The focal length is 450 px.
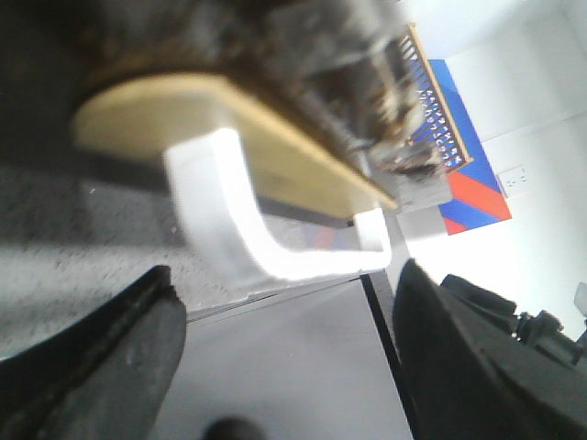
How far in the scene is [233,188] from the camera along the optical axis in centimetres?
8.4

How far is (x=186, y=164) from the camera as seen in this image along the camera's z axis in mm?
86

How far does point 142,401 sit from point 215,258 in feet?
0.114

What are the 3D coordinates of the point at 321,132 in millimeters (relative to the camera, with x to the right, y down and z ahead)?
(6, -16, 106)

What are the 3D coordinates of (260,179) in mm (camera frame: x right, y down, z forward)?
(-9, -5, 119)

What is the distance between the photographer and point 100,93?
0.068 meters

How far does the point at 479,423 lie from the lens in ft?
0.253

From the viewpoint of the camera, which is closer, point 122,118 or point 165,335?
point 122,118

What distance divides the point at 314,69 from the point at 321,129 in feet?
0.094

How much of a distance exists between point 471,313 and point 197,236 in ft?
0.183

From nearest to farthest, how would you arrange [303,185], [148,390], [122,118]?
[122,118] < [148,390] < [303,185]

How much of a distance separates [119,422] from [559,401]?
73 millimetres

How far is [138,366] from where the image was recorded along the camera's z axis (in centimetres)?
8.9

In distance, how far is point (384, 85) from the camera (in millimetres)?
91

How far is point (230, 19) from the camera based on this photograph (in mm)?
59

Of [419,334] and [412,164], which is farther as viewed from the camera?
[412,164]

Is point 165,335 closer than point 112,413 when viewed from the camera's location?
No

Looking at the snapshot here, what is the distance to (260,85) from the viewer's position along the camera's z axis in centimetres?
7.7

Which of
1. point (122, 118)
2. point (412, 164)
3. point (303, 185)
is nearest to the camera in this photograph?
point (122, 118)

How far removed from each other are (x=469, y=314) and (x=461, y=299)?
0.419 metres

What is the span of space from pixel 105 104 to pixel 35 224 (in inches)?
7.14

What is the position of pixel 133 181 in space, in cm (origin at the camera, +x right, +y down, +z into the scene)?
(-3.7, -0.4, 10.5)

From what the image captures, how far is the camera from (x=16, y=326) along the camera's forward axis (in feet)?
0.633
